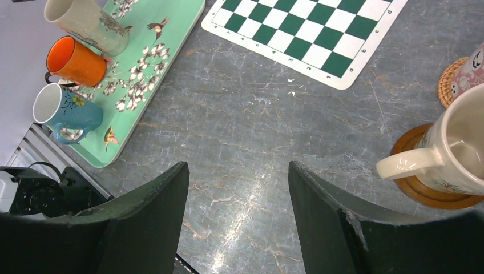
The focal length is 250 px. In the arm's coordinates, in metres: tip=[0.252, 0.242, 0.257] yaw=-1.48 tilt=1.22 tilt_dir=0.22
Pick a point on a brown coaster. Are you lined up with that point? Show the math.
Brown coaster: pixel (428, 191)
Spot straight below the gripper: (297, 195)
Offset right in the picture ≈ 0.163 m
Offset up in the picture ≈ -0.001 m
Picture right, in the arm's axes = (cos(yaw), sin(yaw)) = (cos(-1.48), sin(-1.48)) = (0.091, -0.996)
Picture up, in the arm's axes = (-sin(yaw), cos(yaw)) = (0.996, 0.091)
Move = offset right × picture right + offset up × picture up = 0.163 × (0.091, -0.996) + (-0.001) × (0.996, 0.091) = (0.014, -0.162) m
Goal = tip + move = (0.252, 0.242) + (0.014, -0.162) = (0.266, 0.080) m
Length of the move = √(0.014² + (-0.162)²) = 0.163 m
Lined up (within 0.02 m)? 0.163 ≥ 0.02, so no
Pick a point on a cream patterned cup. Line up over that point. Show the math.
Cream patterned cup: pixel (462, 148)
Spot straight below the gripper: (297, 195)
Offset right in the picture ≈ 0.205 m
Offset up in the picture ≈ 0.048 m
Picture right, in the arm's axes = (cos(yaw), sin(yaw)) = (cos(-1.48), sin(-1.48)) = (0.091, -0.996)
Picture up, in the arm's axes = (-sin(yaw), cos(yaw)) = (0.996, 0.091)
Move = offset right × picture right + offset up × picture up = 0.205 × (0.091, -0.996) + 0.048 × (0.996, 0.091) = (0.066, -0.200) m
Goal = tip + move = (0.252, 0.242) + (0.066, -0.200) = (0.318, 0.042) m
Length of the move = √(0.066² + (-0.200)²) = 0.211 m
Already lined up (within 0.02 m)? 0.211 ≥ 0.02, so no
